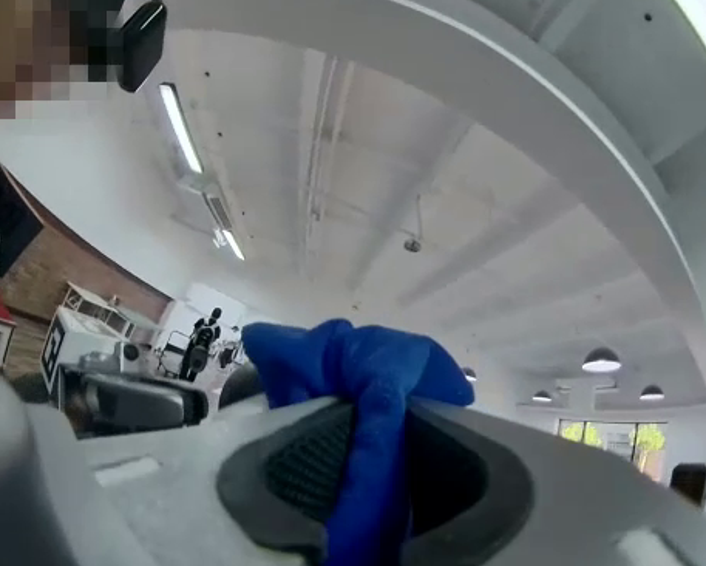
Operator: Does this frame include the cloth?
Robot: yep
